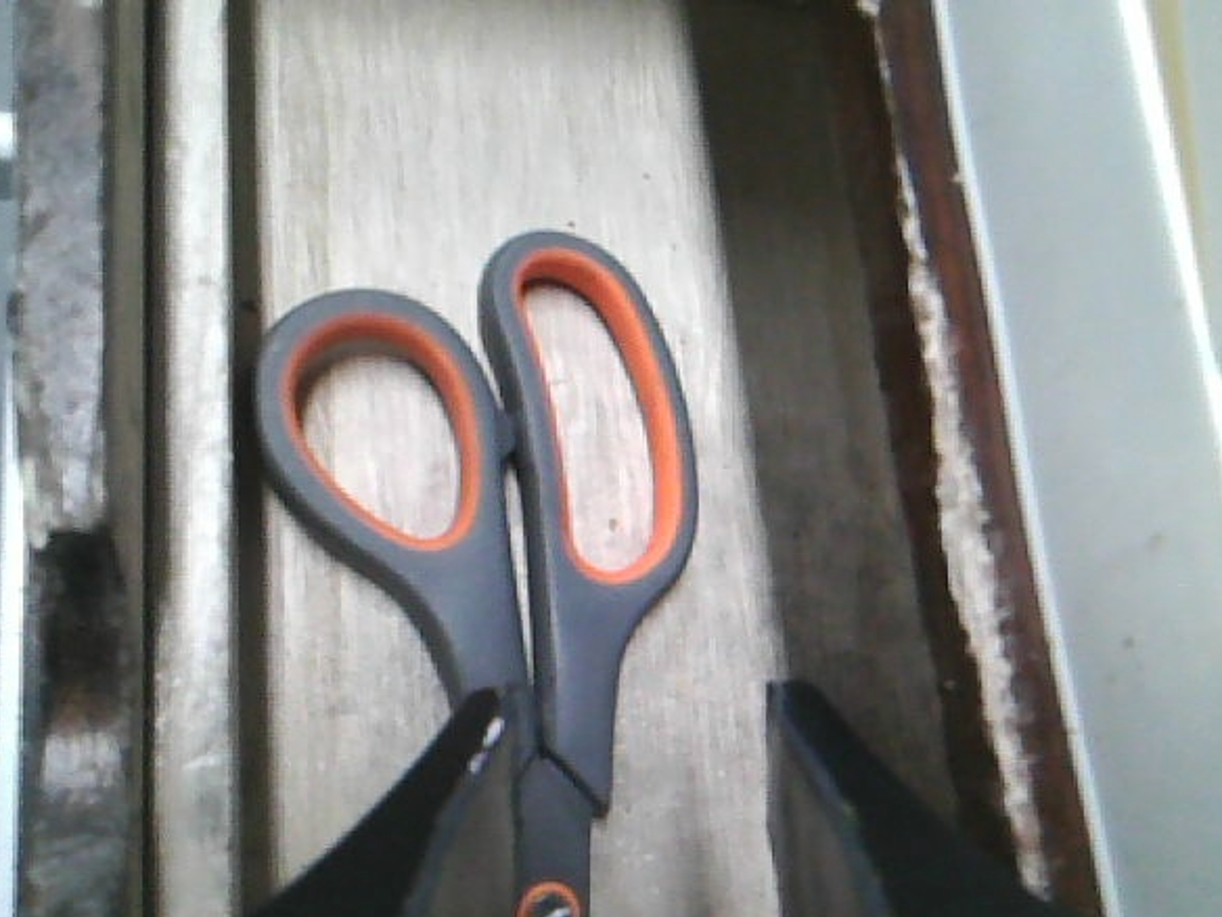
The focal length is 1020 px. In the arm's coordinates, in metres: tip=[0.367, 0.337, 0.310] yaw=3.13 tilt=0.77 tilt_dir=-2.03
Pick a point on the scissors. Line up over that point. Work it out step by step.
Scissors: pixel (563, 671)
Spot straight below the gripper: (510, 783)
Offset right in the picture ≈ 0.006 m
Offset up in the picture ≈ 0.018 m
Picture right, in the arm's axes = (cos(yaw), sin(yaw)) = (cos(3.13), sin(3.13)) = (-1.000, 0.012)
Picture up, in the arm's axes = (-sin(yaw), cos(yaw)) = (-0.012, -1.000)
Move = offset right * picture right + offset up * picture up = 0.006 * (-1.000, 0.012) + 0.018 * (-0.012, -1.000) = (-0.006, -0.018) m
Goal = tip + move = (0.367, 0.337) + (-0.006, -0.018) = (0.361, 0.319) m
Length of the move = sqrt((-0.006)^2 + (-0.018)^2) = 0.019 m
Lined up before moving (within 0.02 m)? 0.019 < 0.02, so yes
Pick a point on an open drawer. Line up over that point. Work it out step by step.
Open drawer: pixel (392, 168)
Spot straight below the gripper: (510, 783)
Offset right in the picture ≈ -0.026 m
Offset up in the picture ≈ 0.113 m
Picture right, in the arm's axes = (cos(yaw), sin(yaw)) = (cos(3.13), sin(3.13)) = (-1.000, 0.012)
Picture up, in the arm's axes = (-sin(yaw), cos(yaw)) = (-0.012, -1.000)
Move = offset right * picture right + offset up * picture up = -0.026 * (-1.000, 0.012) + 0.113 * (-0.012, -1.000) = (0.025, -0.113) m
Goal = tip + move = (0.367, 0.337) + (0.025, -0.113) = (0.392, 0.224) m
Length of the move = sqrt(0.025^2 + (-0.113)^2) = 0.116 m
Lined up before moving (within 0.02 m)? 0.116 >= 0.02, so no
